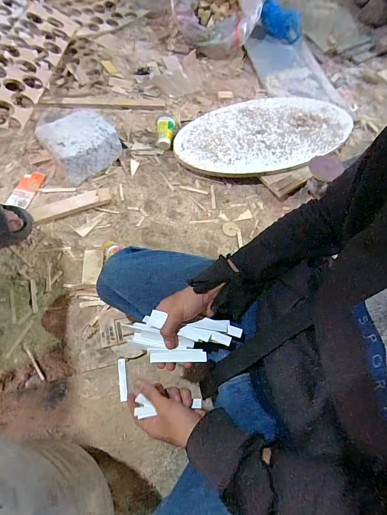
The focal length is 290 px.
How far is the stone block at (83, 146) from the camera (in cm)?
87.9
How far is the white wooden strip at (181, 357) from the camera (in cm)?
43.5
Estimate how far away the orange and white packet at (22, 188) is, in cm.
83.6
